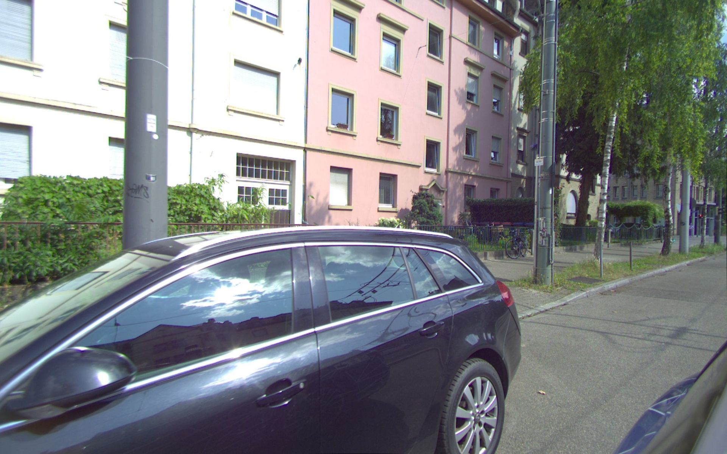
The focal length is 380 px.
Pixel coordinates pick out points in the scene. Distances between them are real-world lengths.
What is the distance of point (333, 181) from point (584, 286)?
10403mm

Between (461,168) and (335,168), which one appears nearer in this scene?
(335,168)

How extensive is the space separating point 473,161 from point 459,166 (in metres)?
1.47

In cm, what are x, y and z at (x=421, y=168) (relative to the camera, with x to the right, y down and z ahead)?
(329, -273, 1976)

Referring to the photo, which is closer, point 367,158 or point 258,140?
point 258,140

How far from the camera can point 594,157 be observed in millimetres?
21314

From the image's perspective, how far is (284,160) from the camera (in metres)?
14.8

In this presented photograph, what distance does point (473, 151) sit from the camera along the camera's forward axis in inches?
911

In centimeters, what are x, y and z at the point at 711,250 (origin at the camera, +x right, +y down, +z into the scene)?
(1988, 153, 2119)

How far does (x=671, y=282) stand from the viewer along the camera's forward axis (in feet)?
33.2

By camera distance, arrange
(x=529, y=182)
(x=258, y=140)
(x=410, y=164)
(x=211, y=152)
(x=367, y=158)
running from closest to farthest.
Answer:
(x=211, y=152), (x=258, y=140), (x=367, y=158), (x=410, y=164), (x=529, y=182)

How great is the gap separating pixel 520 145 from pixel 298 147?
17.9 m

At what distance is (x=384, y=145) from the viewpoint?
17925 mm

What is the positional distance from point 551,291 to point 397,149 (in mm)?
11635

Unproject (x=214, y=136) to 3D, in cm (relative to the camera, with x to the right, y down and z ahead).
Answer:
(-492, -284, 1280)

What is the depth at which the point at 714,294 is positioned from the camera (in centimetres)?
819

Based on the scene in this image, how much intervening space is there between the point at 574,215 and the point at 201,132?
25690 millimetres

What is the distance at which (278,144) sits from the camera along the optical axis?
1434cm

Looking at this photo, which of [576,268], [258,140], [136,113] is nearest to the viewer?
[136,113]

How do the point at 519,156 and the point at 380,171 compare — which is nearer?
the point at 380,171

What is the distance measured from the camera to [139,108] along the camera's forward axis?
3.15 metres

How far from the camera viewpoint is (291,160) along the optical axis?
15.0 m

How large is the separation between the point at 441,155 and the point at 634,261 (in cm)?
1024
